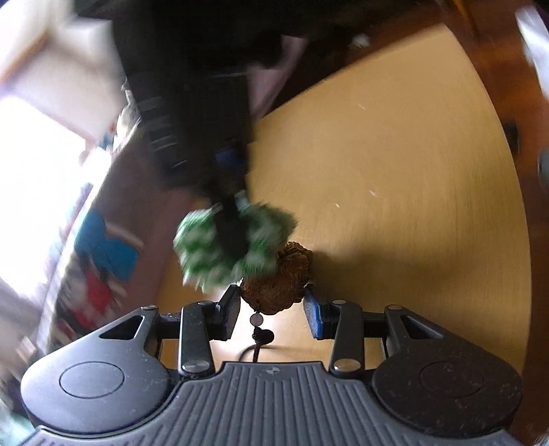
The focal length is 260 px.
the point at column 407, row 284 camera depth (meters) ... 0.123
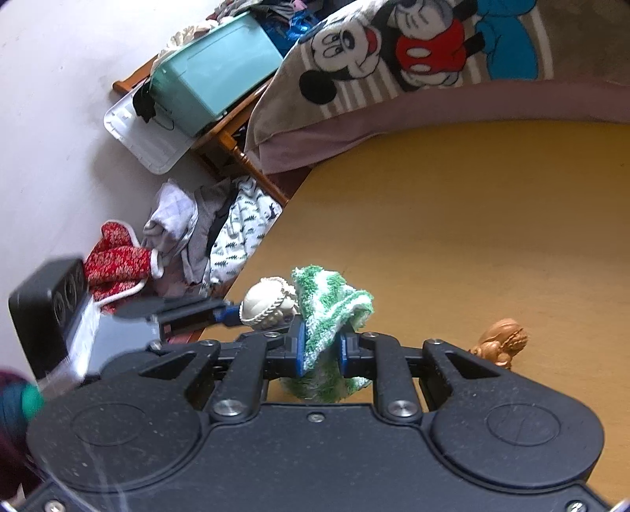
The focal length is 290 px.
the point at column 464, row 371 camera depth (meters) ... 0.072
